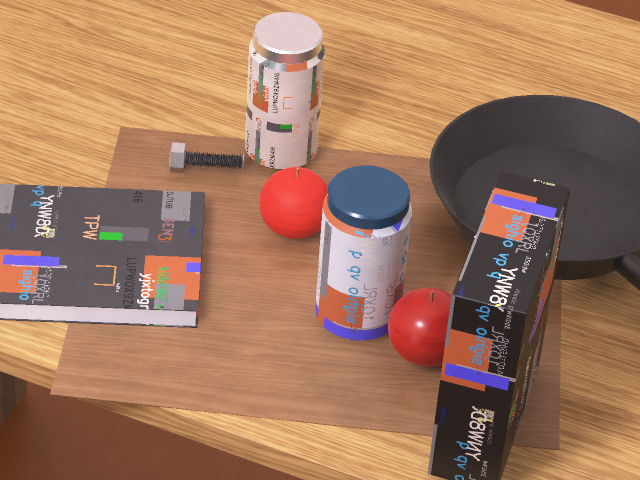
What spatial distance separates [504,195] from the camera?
1710mm

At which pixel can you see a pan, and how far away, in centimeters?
(553,154), 207.0 centimeters

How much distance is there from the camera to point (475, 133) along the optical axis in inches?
80.77

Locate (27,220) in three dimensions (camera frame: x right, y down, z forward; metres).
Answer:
(-0.264, -0.018, 1.929)

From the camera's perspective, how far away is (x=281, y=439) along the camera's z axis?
69.93 inches

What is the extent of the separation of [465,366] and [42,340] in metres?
0.398

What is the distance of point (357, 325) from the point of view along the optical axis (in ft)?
6.062

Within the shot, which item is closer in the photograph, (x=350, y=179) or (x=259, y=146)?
(x=350, y=179)

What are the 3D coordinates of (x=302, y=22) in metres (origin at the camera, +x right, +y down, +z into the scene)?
(-0.016, -0.201, 1.974)

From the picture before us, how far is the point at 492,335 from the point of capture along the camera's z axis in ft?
5.359

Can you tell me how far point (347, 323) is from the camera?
6.063 feet

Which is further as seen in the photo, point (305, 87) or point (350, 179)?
point (305, 87)

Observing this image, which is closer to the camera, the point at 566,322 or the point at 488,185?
the point at 566,322

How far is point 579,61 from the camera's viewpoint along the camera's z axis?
219.4cm

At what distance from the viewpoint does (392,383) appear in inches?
72.08

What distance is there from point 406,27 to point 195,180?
1.098 feet

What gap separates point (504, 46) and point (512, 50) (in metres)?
0.010

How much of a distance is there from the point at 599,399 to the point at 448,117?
397 millimetres
